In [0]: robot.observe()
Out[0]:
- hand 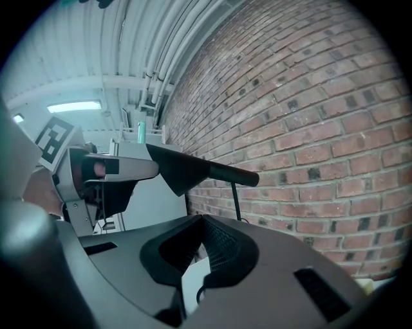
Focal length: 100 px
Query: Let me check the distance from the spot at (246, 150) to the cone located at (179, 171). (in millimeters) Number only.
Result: 315
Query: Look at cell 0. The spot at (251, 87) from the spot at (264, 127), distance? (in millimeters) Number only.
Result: 206
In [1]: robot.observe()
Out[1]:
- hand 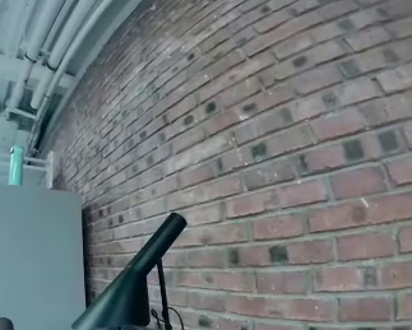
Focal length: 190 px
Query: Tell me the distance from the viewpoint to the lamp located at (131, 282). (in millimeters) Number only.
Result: 282
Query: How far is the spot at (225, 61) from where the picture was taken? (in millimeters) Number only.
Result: 610
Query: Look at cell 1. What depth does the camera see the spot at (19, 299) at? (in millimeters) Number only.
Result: 349
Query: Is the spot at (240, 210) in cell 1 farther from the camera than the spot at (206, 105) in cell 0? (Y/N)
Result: N
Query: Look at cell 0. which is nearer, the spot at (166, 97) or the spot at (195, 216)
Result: spot at (195, 216)
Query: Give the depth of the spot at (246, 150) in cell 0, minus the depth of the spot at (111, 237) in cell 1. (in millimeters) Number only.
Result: -291
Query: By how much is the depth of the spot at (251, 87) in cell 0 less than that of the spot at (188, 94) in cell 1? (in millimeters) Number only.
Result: 317
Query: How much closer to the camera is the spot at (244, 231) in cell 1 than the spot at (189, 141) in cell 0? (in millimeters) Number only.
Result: 363
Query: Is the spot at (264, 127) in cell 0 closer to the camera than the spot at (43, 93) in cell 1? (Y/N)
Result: Y
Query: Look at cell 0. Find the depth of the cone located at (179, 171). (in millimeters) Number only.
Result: 187
